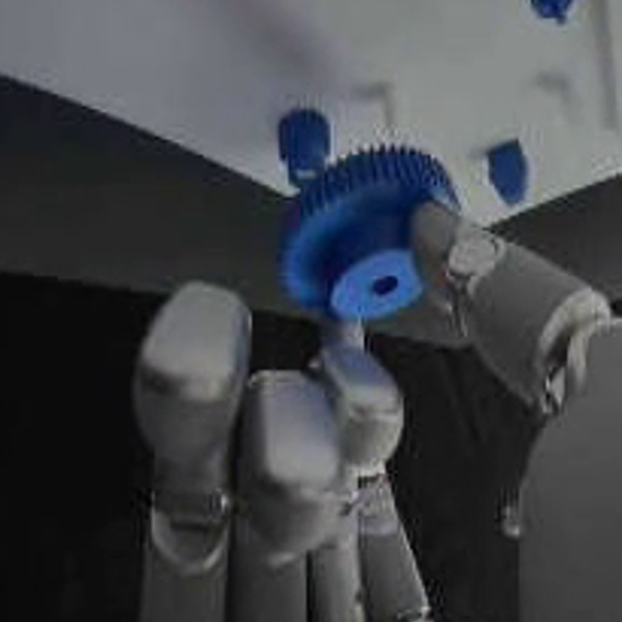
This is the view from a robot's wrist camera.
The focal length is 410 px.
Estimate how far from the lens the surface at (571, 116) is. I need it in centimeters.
Its depth is about 16.7 centimeters.
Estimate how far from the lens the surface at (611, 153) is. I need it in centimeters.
Its depth is about 19.0 centimeters.
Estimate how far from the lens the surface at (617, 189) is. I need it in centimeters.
Its depth is about 23.3 centimeters.
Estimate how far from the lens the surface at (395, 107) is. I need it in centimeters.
Its depth is about 16.7 centimeters.
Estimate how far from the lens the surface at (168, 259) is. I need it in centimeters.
Its depth is about 27.6 centimeters.
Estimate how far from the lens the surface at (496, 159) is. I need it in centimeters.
Its depth is about 18.9 centimeters.
